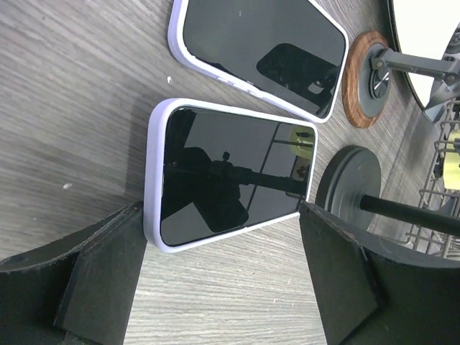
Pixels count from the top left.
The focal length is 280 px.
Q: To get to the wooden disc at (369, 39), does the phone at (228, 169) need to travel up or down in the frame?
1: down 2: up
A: 2
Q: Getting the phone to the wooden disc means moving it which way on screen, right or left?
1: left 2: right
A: 2
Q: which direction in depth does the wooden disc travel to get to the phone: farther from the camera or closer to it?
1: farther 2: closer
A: 2
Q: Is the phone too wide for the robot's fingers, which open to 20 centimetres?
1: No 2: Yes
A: 1
